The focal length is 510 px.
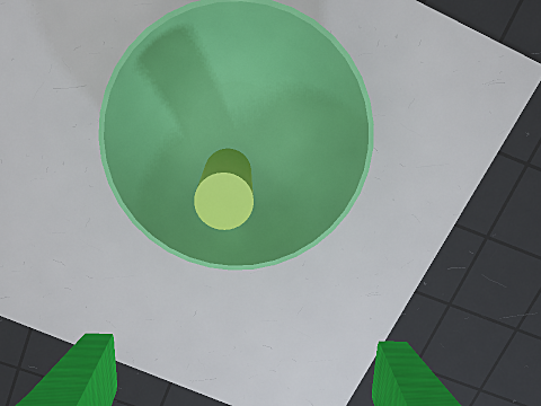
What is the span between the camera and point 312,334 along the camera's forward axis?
0.390m

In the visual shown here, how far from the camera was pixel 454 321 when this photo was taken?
396 mm

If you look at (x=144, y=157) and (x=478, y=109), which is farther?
(x=478, y=109)

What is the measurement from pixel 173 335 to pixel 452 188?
0.232 m

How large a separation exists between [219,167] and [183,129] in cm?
7.1

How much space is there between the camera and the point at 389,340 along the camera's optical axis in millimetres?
397

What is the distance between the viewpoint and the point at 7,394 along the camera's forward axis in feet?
1.292

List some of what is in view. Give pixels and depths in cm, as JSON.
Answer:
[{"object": "cylinder", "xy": [224, 190], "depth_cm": 26.9}, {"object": "bowl", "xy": [245, 105], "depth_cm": 33.6}]

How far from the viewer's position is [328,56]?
0.294m

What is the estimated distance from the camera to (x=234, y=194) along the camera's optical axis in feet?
0.887

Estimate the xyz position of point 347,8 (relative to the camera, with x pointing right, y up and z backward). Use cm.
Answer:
(4.9, 12.5, -32.7)

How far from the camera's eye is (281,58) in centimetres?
31.7

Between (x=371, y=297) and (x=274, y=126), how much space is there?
0.486 ft

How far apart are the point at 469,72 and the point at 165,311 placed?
27.2 cm

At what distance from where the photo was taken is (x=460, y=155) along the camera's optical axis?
1.172 ft

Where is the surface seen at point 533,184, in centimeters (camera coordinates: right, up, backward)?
(18.6, 1.3, -36.9)

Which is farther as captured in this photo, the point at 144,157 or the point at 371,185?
the point at 371,185
